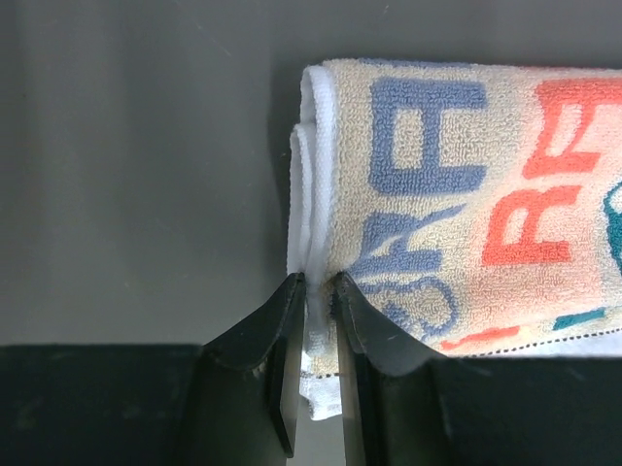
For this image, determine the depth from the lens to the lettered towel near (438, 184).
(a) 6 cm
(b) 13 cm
b
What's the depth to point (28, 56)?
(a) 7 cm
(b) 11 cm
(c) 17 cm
b
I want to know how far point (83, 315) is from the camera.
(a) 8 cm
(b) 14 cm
b
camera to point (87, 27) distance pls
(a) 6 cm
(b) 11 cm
b
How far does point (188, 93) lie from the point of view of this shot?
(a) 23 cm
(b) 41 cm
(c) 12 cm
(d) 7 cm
c
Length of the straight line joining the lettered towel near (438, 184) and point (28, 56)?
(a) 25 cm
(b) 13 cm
b
